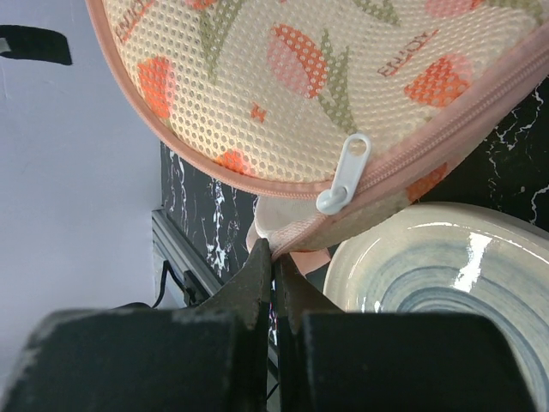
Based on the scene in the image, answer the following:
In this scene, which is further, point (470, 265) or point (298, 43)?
point (470, 265)

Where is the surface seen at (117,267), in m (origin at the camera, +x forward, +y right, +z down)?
(0.729, -0.351, 0.126)

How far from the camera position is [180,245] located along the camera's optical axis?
23.58 inches

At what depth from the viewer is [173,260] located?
0.646 m

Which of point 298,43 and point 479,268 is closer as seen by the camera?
point 298,43

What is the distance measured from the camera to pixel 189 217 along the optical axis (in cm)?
54.2

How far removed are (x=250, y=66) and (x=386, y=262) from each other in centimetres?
15.0

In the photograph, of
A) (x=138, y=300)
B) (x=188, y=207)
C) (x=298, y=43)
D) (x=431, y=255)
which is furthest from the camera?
(x=138, y=300)

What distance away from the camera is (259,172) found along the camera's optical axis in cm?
12.0

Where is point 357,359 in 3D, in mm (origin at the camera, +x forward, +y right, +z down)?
(30, 7, 13)

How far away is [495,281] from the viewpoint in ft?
0.542

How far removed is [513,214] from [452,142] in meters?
0.096

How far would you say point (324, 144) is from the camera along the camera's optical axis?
0.373ft

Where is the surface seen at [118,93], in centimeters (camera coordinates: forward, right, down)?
(58.2, -27.8, -20.3)

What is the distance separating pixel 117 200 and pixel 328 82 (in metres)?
0.640

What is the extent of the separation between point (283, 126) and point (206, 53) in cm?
4.8

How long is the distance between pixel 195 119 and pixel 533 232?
0.149 metres

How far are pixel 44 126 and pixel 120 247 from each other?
0.914 feet

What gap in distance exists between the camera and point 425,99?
0.334 feet

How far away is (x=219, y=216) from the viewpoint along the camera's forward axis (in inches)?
17.57

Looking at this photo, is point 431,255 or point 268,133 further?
point 431,255

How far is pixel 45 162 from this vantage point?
22.38 inches

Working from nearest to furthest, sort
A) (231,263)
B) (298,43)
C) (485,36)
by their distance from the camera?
(485,36), (298,43), (231,263)
